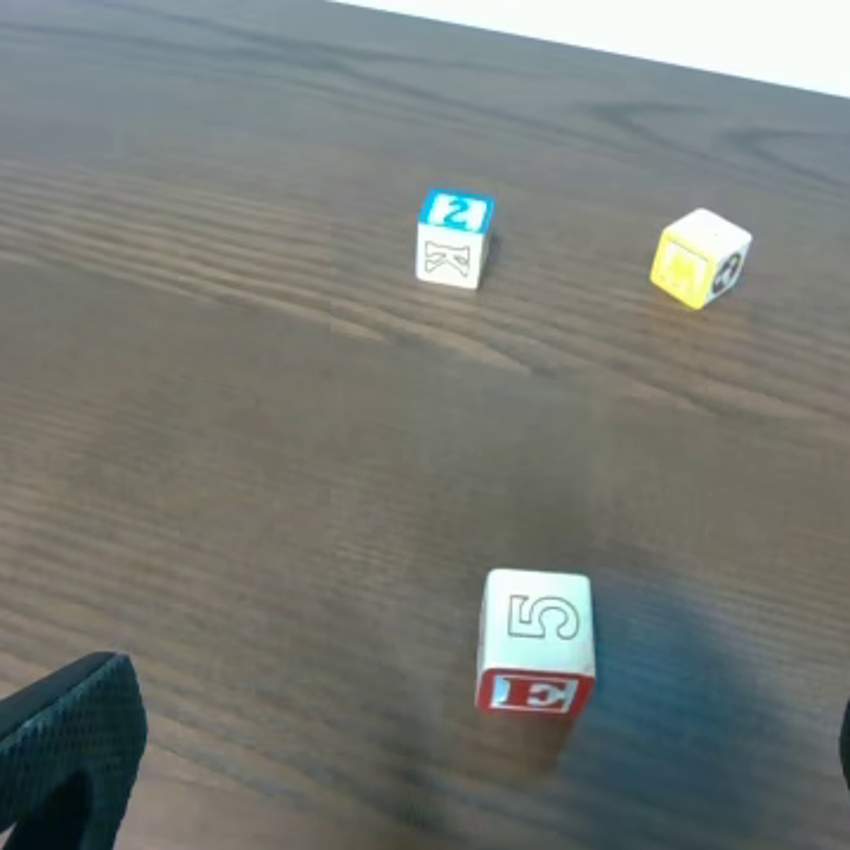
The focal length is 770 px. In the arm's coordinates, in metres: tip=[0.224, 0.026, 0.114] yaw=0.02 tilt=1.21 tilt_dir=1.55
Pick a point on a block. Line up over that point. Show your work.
Block: pixel (704, 244)
Where the gripper would land: below the picture
Gap right in the picture ≈ 0.107 m
Gap up in the picture ≈ 0.252 m
Picture right, in the arm's axes = (cos(yaw), sin(yaw)) = (cos(0.02), sin(0.02)) = (1.000, 0.020)
Picture up, in the arm's axes = (-sin(yaw), cos(yaw)) = (-0.020, 1.000)
Move = gap right × picture right + gap up × picture up = 0.107 × (1.000, 0.020) + 0.252 × (-0.020, 1.000) = (0.102, 0.254) m
Goal = tip + move = (0.224, 0.026) + (0.102, 0.254) = (0.326, 0.280) m
Distance to move = √(0.102² + 0.254²) = 0.274 m
Lined up before moving (within 0.02 m)? 0.274 ≥ 0.02, so no
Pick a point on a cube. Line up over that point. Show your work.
Cube: pixel (537, 657)
Where the gripper would land: below the picture
Gap right in the picture ≈ 0.024 m
Gap up in the picture ≈ 0.053 m
Picture right, in the arm's axes = (cos(yaw), sin(yaw)) = (cos(0.02), sin(0.02)) = (1.000, 0.020)
Picture up, in the arm's axes = (-sin(yaw), cos(yaw)) = (-0.020, 1.000)
Move = gap right × picture right + gap up × picture up = 0.024 × (1.000, 0.020) + 0.053 × (-0.020, 1.000) = (0.023, 0.053) m
Goal = tip + move = (0.224, 0.026) + (0.023, 0.053) = (0.247, 0.079) m
Distance to move = √(0.023² + 0.053²) = 0.058 m
Lined up before moving (within 0.02 m)? 0.058 ≥ 0.02, so no
